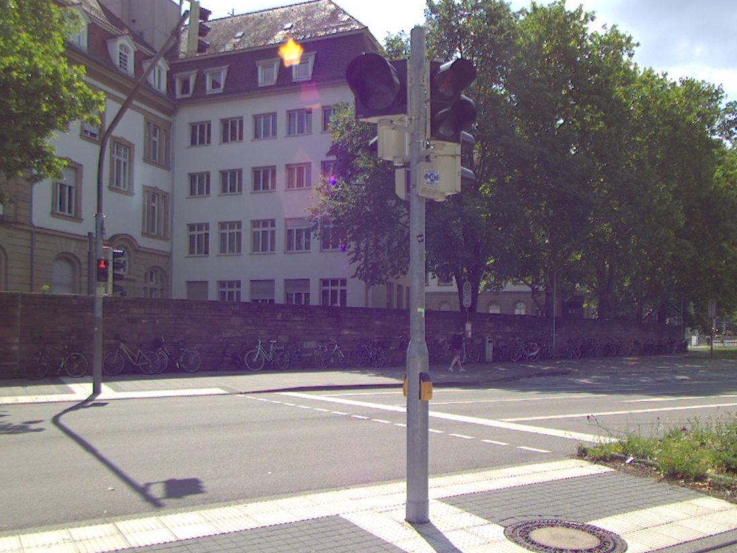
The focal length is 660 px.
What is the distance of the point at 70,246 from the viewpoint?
34.4 meters

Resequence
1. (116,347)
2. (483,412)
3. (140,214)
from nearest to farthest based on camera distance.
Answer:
(483,412)
(116,347)
(140,214)

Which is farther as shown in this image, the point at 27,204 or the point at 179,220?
the point at 179,220

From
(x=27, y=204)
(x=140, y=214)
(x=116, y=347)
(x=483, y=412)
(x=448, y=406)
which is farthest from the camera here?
(x=140, y=214)

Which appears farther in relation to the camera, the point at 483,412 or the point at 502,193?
the point at 502,193

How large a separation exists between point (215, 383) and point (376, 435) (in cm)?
958

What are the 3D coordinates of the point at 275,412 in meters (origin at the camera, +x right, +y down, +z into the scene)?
(-1.57, 2.20, 10.96)

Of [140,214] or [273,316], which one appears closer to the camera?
[273,316]

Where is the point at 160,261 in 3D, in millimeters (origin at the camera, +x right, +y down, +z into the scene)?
(-13092, -874, 41354)

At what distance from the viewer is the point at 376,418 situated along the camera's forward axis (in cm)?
1025

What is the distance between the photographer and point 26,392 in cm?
1452

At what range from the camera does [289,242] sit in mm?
39182

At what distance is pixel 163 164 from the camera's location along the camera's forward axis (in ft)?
138

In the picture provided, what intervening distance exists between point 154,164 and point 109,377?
1045 inches

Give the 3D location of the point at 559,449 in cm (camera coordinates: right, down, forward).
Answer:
(211, 184, 728)

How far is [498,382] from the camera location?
61.6 ft

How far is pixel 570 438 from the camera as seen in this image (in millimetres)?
8155

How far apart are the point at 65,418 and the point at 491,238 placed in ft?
63.1

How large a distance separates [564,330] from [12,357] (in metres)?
28.3

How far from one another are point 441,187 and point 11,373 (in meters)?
16.4

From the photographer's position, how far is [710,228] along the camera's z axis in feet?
113

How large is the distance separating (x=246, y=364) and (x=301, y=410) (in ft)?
36.9

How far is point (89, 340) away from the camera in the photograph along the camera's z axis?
15733mm
